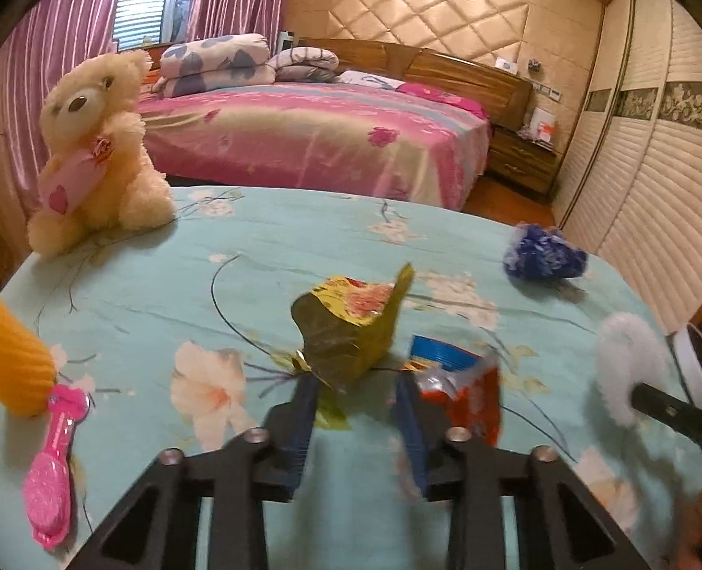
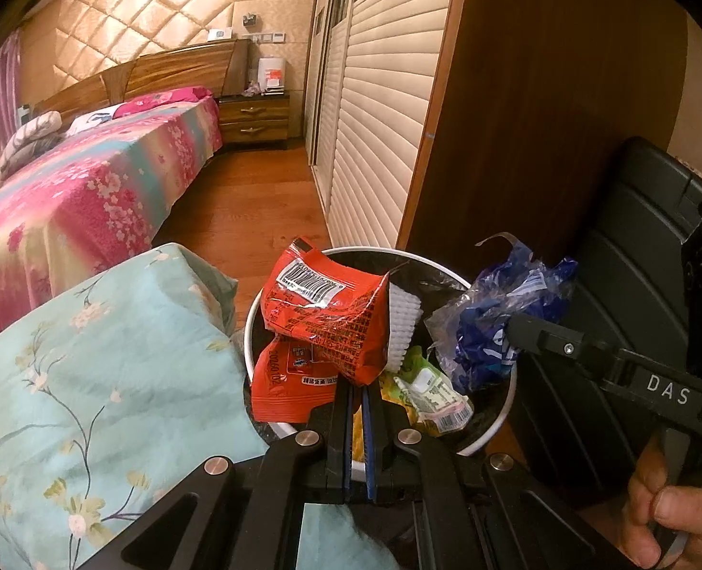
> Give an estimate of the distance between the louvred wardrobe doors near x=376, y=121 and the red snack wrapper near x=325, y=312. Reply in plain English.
The 3D distance between the louvred wardrobe doors near x=376, y=121 and the red snack wrapper near x=325, y=312 comes to 52.6 centimeters.
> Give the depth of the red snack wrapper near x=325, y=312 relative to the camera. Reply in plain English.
Measured from the camera, the red snack wrapper near x=325, y=312 is 9.6 centimeters away.
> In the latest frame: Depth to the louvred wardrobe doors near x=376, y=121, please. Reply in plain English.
Measured from the camera, the louvred wardrobe doors near x=376, y=121 are 51.0 centimeters away.
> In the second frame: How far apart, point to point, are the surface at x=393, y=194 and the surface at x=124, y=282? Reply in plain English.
The direct distance between the surface at x=393, y=194 and the surface at x=124, y=282 works out to 39.4 centimeters.
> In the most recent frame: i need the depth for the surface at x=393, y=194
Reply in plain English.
The camera is separated from the surface at x=393, y=194 by 46.6 centimeters.
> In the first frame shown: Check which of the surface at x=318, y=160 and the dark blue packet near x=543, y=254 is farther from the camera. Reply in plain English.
As for the surface at x=318, y=160 and the dark blue packet near x=543, y=254, the farther away is the surface at x=318, y=160.
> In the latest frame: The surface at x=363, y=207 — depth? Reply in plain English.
The distance between the camera and the surface at x=363, y=207 comes out to 63.3 centimeters.
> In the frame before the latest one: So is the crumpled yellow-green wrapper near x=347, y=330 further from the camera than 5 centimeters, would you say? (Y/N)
Y
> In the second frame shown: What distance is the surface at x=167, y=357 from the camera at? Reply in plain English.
The surface at x=167, y=357 sits 17.6 centimeters from the camera.
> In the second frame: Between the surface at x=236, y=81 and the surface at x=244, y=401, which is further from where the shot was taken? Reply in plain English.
Of the two, the surface at x=244, y=401 and the surface at x=236, y=81, the farther is the surface at x=236, y=81.
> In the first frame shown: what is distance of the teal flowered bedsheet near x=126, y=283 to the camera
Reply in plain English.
The teal flowered bedsheet near x=126, y=283 lies at roughly 18.0 centimeters from the camera.
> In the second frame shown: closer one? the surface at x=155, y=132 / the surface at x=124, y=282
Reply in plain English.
Comparing the surface at x=155, y=132 with the surface at x=124, y=282, the nearer to the camera is the surface at x=124, y=282.
